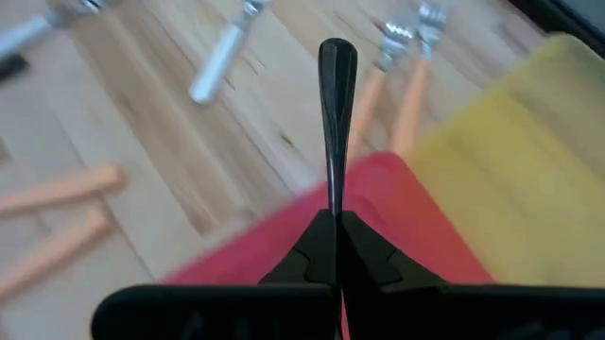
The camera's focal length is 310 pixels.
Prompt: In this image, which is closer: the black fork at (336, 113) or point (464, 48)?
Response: black fork at (336, 113)

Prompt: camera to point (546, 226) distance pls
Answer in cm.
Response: 24.7

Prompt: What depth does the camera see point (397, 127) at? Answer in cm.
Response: 27.4

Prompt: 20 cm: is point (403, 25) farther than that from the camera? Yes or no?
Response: yes

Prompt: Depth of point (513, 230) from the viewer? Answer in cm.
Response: 24.5

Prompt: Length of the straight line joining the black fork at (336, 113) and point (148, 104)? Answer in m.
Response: 0.218

